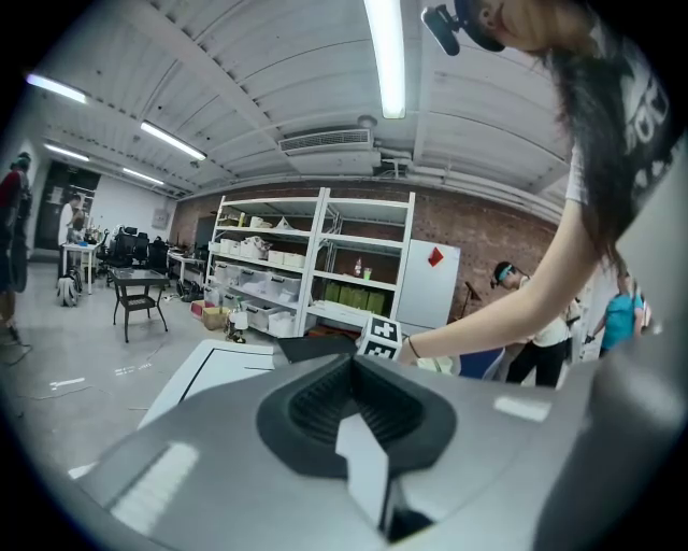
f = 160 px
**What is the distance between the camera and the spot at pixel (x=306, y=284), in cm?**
The depth is 178.9 cm.

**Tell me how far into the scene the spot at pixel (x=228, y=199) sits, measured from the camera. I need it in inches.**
I'd say 125.2 in.

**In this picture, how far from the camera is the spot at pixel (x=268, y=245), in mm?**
Depth: 2209 mm.

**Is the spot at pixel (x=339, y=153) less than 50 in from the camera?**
No.

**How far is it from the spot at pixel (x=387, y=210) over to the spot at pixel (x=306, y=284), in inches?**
Around 49.5 in, point to point.

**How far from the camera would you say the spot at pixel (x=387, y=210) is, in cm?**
Depth: 178.1 cm.

